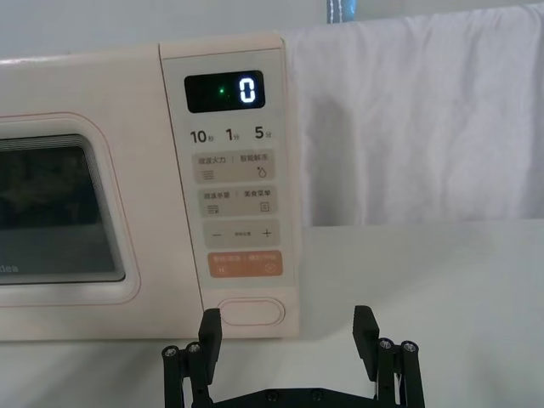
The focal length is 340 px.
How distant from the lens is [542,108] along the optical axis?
0.523 meters

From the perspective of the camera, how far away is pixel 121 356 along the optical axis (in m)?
0.300

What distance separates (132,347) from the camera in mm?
310

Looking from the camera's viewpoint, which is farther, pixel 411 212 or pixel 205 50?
pixel 411 212

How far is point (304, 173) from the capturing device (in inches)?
23.69

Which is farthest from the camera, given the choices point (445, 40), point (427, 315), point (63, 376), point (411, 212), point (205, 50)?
point (411, 212)

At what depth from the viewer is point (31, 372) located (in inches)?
11.36

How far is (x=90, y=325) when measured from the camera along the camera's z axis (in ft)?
0.990

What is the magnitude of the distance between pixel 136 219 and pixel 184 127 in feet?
0.278

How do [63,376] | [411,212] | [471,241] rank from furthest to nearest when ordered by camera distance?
1. [411,212]
2. [471,241]
3. [63,376]

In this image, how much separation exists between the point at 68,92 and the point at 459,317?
38.3 centimetres

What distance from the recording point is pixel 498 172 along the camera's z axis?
1.861 ft

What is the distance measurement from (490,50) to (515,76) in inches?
2.27

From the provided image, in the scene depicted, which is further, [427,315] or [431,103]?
[431,103]

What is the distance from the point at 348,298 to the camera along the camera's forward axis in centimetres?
35.8

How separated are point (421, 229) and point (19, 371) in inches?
19.74

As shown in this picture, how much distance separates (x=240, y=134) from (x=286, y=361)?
193 mm

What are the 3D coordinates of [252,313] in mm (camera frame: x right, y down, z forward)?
(-16, 91, 284)

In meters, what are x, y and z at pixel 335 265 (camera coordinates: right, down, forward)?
(0.080, 0.075, 0.421)

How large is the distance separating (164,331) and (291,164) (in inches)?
7.47

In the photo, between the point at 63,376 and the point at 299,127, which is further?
the point at 299,127

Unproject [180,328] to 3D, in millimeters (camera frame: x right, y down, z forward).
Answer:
(-80, 109, 296)

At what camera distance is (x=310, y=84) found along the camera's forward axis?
1.786 ft
